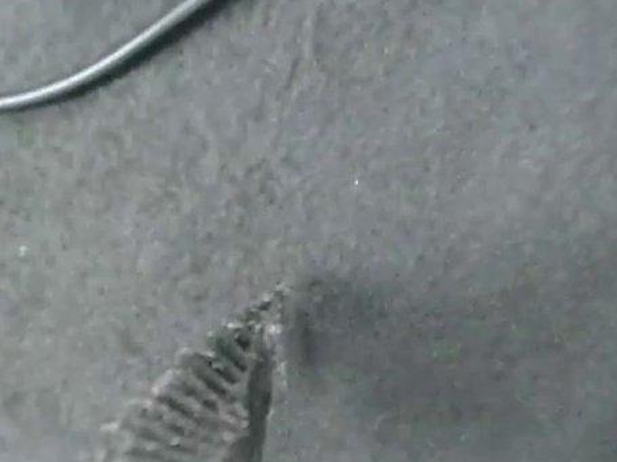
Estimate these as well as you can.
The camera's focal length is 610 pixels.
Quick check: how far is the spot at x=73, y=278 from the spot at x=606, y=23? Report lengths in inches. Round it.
Roughly 5 in
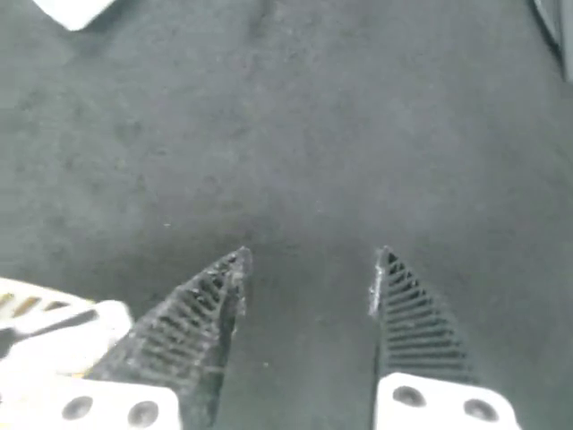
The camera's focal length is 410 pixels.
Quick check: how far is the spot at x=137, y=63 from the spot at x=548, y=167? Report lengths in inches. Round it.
Roughly 8 in
